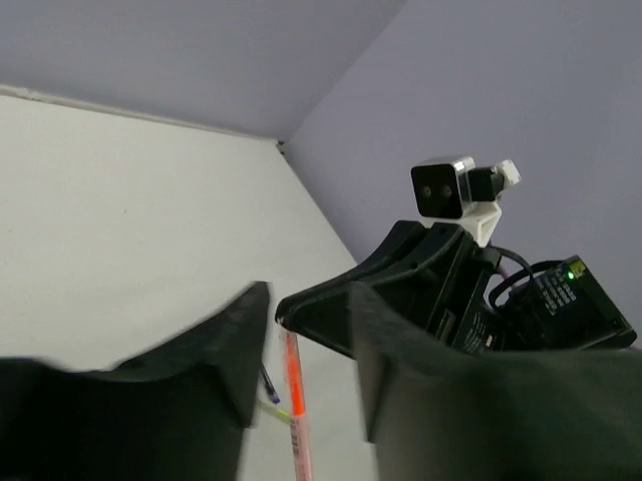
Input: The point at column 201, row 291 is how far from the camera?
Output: 20.3 inches
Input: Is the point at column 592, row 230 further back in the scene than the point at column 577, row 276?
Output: yep
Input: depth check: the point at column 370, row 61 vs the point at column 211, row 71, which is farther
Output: the point at column 370, row 61
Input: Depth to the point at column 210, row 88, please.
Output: 27.6 inches
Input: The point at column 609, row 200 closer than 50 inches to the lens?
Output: yep
